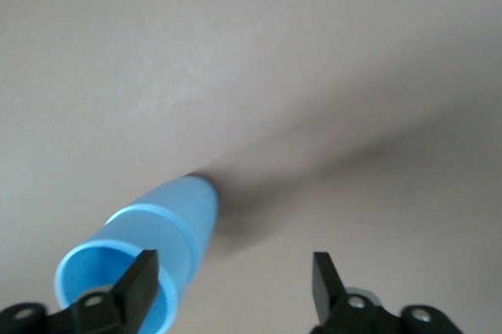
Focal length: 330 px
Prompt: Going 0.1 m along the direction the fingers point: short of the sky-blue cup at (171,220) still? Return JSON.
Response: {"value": false}

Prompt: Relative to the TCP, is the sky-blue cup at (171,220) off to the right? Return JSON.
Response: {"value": false}

